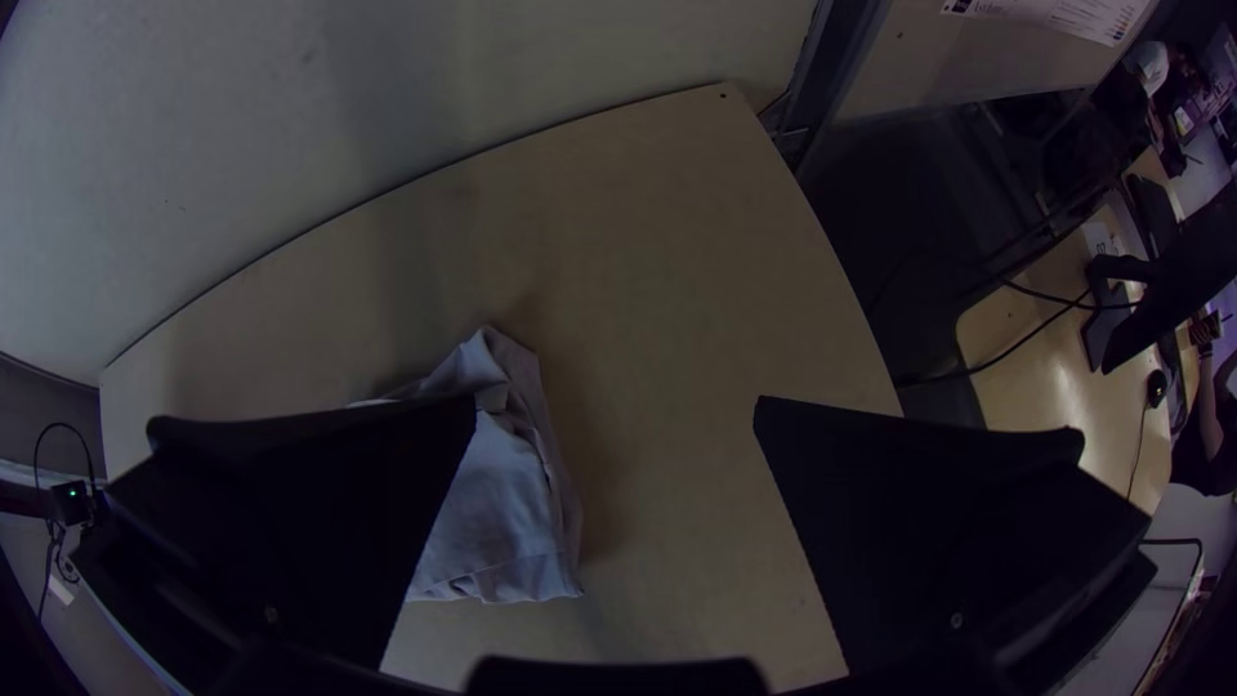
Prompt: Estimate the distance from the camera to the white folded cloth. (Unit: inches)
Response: approximately 12.3 inches

